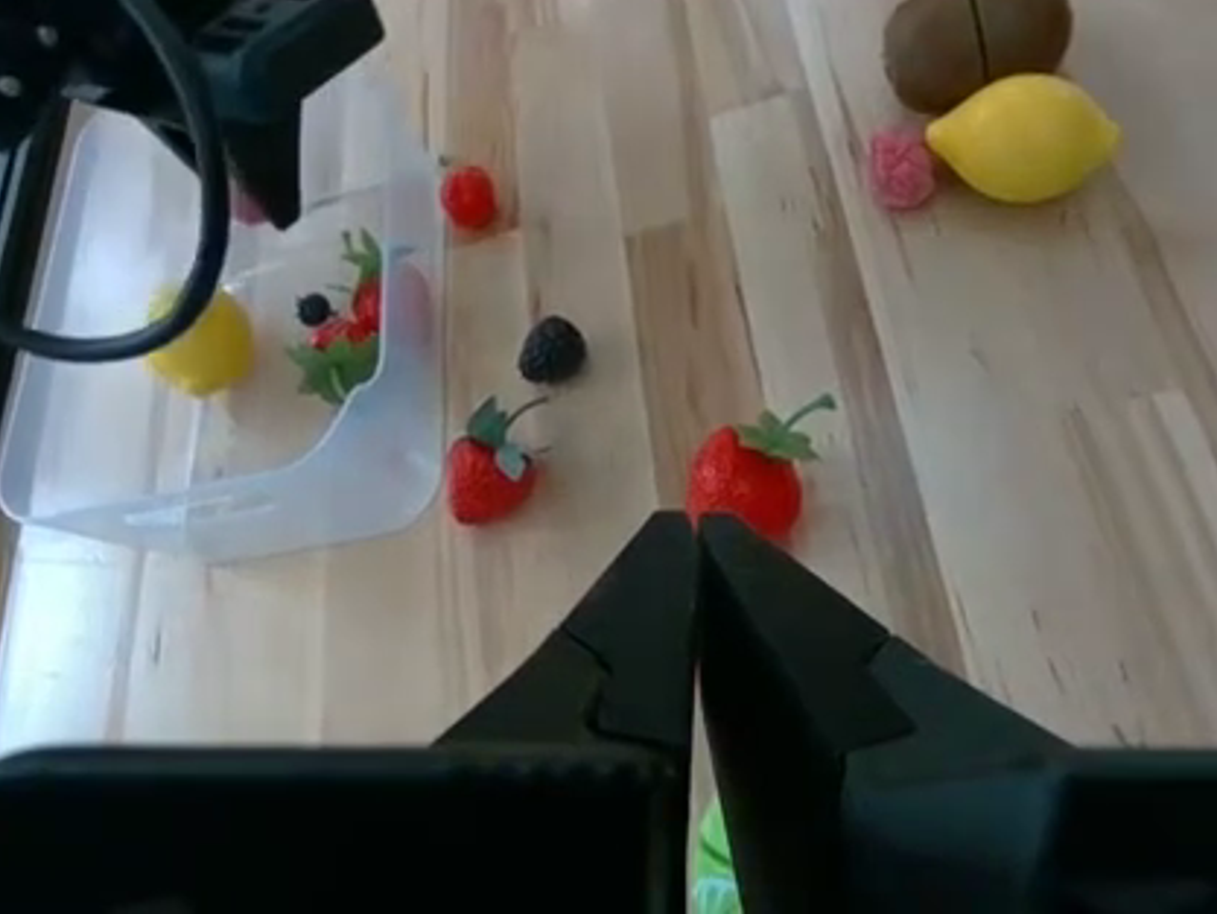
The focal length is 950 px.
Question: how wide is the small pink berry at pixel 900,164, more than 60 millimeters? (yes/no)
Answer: No.

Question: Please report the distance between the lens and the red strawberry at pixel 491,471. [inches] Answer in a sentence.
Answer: The red strawberry at pixel 491,471 appears at a camera distance of 13.2 inches.

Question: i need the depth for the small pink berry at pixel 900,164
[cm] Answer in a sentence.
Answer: The small pink berry at pixel 900,164 lies at roughly 34.0 centimeters from the camera.

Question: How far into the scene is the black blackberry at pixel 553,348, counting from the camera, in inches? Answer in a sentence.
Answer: Measured from the camera, the black blackberry at pixel 553,348 is 13.8 inches away.

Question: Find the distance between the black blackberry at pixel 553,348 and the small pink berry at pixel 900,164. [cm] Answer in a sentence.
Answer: distance from the black blackberry at pixel 553,348 to the small pink berry at pixel 900,164 is roughly 14.2 centimeters

